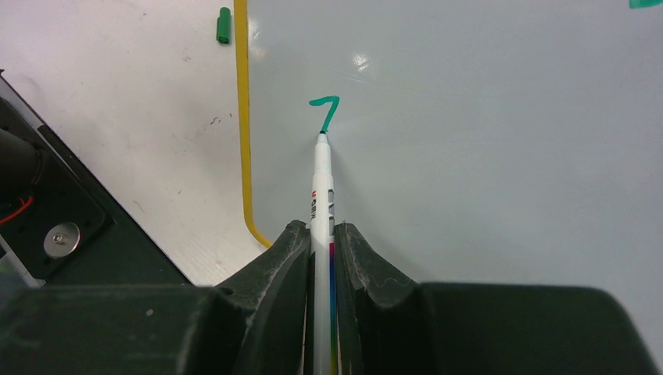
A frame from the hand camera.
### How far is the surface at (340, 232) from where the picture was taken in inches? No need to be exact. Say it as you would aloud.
Five inches.

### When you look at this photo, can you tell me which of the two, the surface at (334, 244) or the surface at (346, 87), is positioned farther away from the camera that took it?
The surface at (346, 87).

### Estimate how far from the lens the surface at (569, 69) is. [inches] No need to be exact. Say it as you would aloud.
Five inches.

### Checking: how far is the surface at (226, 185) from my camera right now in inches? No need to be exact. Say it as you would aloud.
Eleven inches.

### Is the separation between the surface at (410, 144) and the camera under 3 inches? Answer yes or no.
No.

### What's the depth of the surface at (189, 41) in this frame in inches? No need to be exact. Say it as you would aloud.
Thirteen inches.

